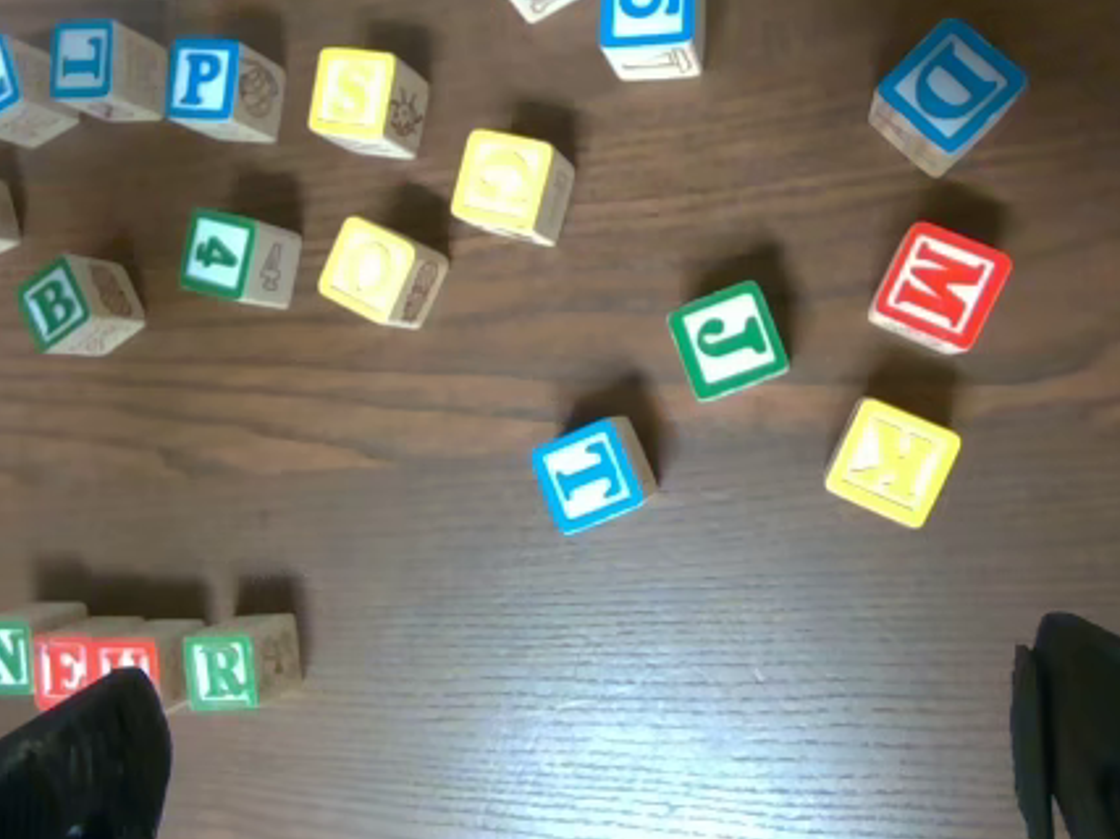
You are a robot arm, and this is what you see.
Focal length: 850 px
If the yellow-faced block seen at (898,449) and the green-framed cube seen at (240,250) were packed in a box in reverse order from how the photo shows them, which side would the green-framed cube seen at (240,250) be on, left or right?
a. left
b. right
b.
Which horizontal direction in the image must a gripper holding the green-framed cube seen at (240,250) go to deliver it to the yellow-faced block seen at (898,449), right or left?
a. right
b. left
a.
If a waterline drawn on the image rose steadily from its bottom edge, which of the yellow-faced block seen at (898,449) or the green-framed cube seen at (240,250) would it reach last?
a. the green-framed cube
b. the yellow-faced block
a.
